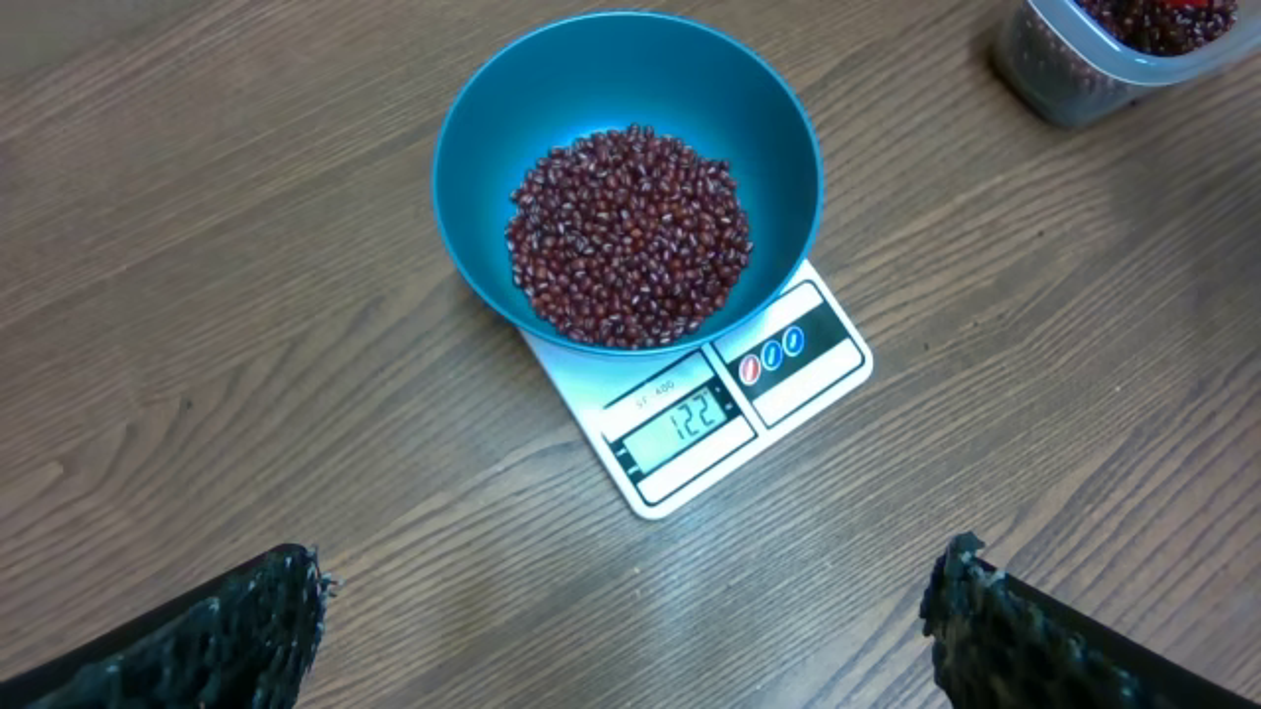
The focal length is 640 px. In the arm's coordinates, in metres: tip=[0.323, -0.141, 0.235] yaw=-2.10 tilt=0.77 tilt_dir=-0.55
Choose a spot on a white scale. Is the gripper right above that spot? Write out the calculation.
White scale: at (680, 414)
Going straight down, the gripper lands at: (619, 570)
Gap right in the picture ~ 0.030 m
Gap up in the picture ~ 0.077 m
Picture right, in the arm's axes = (cos(yaw), sin(yaw)) = (cos(-2.10), sin(-2.10)) = (-0.505, -0.863)
Picture up, in the arm's axes = (-sin(yaw), cos(yaw)) = (0.863, -0.505)
Move = gap right * picture right + gap up * picture up = 0.030 * (-0.505, -0.863) + 0.077 * (0.863, -0.505) = (0.051, -0.065) m
New position = tip + move = (0.323, -0.141) + (0.051, -0.065) = (0.374, -0.206) m
Distance to move = sqrt(0.051**2 + (-0.065)**2) = 0.083 m
Lined up (within 0.02 m)? 0.083 >= 0.02, so no
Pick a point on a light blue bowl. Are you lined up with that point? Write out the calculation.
Light blue bowl: at (611, 69)
Going straight down, the gripper lands at: (619, 570)
Gap right in the picture ~ -0.007 m
Gap up in the picture ~ 0.240 m
Picture right, in the arm's axes = (cos(yaw), sin(yaw)) = (cos(-2.10), sin(-2.10)) = (-0.505, -0.863)
Picture up, in the arm's axes = (-sin(yaw), cos(yaw)) = (0.863, -0.505)
Move = gap right * picture right + gap up * picture up = -0.007 * (-0.505, -0.863) + 0.240 * (0.863, -0.505) = (0.211, -0.115) m
New position = tip + move = (0.323, -0.141) + (0.211, -0.115) = (0.534, -0.256) m
Distance to move = sqrt(0.211**2 + (-0.115)**2) = 0.240 m
Lined up (within 0.02 m)? 0.240 >= 0.02, so no
